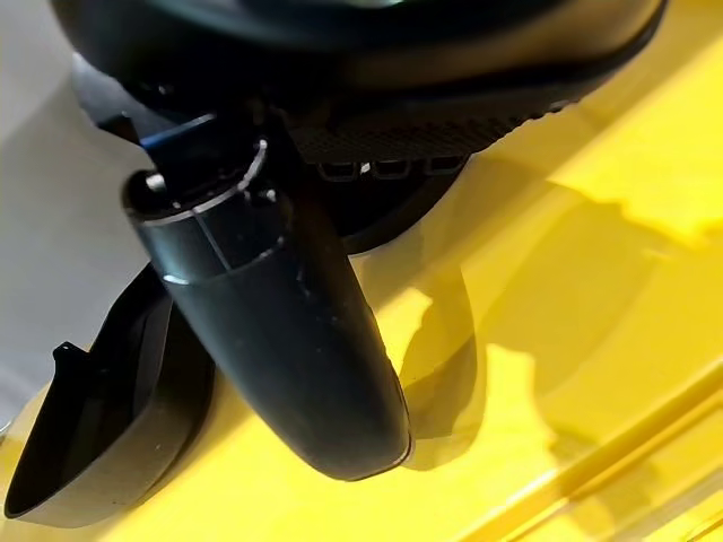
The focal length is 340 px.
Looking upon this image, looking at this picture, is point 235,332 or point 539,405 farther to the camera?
point 539,405

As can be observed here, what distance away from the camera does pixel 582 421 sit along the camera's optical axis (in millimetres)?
103

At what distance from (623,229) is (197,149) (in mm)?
139

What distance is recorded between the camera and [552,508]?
0.10 metres

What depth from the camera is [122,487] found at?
0.19 metres

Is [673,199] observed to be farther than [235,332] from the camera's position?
Yes

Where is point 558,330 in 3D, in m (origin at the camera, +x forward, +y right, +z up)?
(0.118, 0.069, -0.017)

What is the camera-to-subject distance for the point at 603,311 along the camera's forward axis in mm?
115

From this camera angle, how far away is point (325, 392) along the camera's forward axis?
77 mm

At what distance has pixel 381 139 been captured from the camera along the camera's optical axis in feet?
0.22

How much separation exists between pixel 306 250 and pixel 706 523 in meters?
0.12

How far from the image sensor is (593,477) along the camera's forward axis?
0.322 ft

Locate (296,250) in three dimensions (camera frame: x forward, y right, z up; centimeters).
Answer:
(6.5, -1.2, 0.6)

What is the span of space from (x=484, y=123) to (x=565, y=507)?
4.26 inches

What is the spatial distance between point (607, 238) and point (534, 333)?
4.4 cm

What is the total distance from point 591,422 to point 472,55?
0.10m

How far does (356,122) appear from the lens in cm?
5.8

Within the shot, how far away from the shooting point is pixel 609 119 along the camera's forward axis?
14.8 cm

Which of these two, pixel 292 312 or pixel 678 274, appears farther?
pixel 678 274

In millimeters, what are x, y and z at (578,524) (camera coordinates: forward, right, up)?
(96, 61, -68)

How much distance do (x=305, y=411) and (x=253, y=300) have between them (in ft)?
0.10
